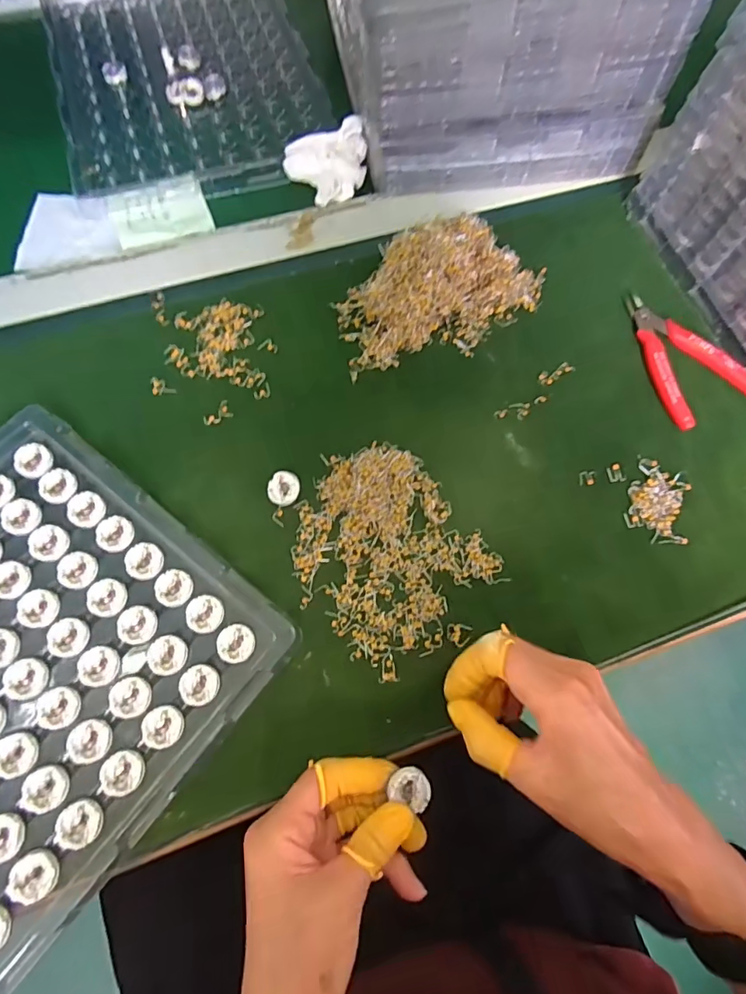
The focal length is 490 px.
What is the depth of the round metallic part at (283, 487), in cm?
35.5
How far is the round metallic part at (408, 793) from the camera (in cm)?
27.1
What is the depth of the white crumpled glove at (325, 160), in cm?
45.4
